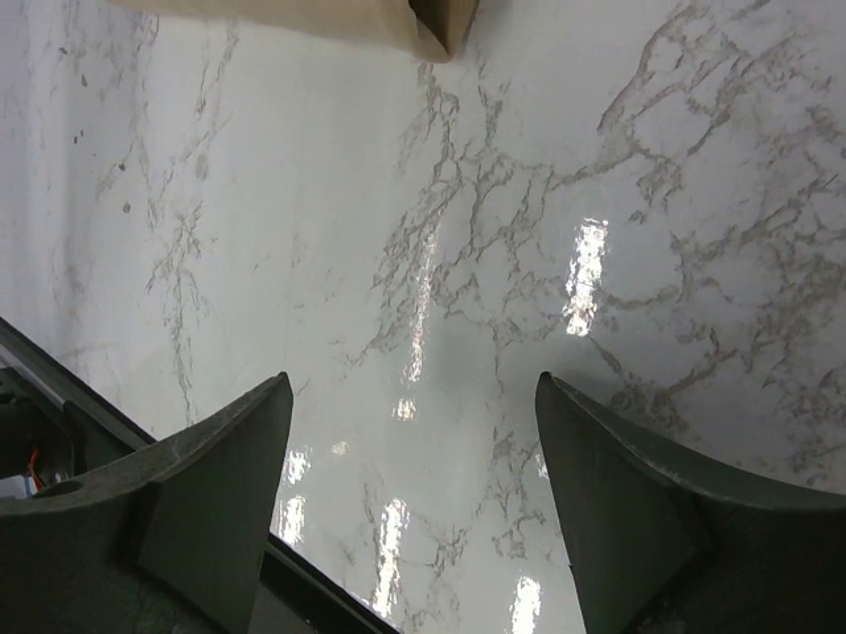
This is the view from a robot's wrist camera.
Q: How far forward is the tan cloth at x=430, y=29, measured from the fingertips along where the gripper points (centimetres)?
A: Around 9.4 centimetres
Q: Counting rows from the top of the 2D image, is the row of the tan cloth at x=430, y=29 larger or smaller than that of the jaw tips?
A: Smaller
